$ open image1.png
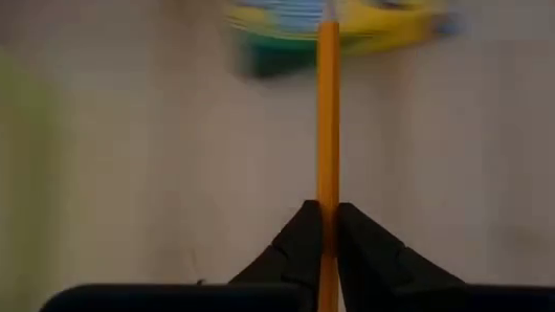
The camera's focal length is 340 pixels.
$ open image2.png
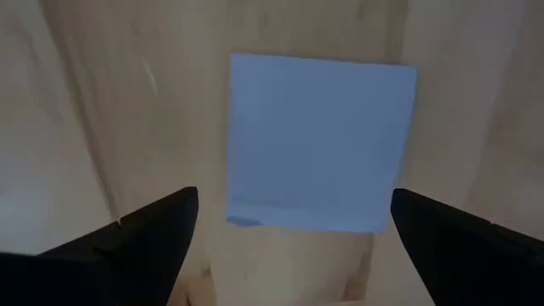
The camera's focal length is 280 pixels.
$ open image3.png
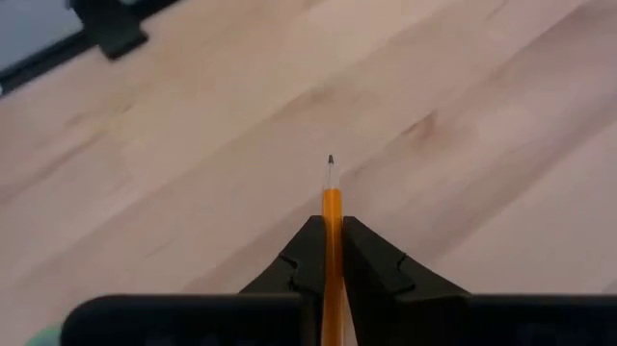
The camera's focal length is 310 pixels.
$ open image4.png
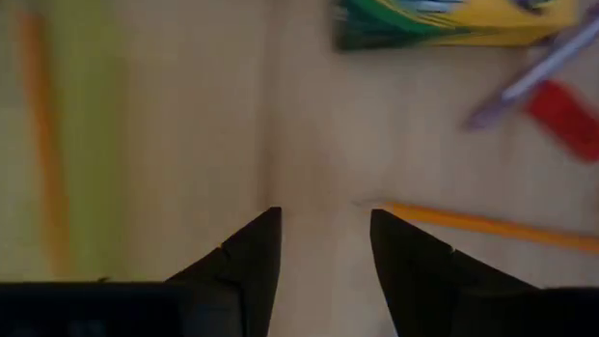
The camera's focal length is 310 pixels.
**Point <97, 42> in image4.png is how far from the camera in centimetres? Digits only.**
13.9

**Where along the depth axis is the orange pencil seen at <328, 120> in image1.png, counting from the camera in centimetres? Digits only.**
10.3

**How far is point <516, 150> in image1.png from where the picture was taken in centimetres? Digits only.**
16.6

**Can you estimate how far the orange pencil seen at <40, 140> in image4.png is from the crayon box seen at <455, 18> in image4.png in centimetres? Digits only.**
19.5

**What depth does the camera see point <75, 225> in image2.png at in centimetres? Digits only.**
13.7

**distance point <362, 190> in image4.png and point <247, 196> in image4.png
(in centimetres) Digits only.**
5.8

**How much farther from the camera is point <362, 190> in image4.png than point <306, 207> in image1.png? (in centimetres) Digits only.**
6.1

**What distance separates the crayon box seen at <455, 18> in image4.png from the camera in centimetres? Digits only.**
13.9

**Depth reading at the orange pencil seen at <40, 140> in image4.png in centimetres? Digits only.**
14.1

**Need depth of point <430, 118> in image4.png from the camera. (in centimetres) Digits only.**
16.2

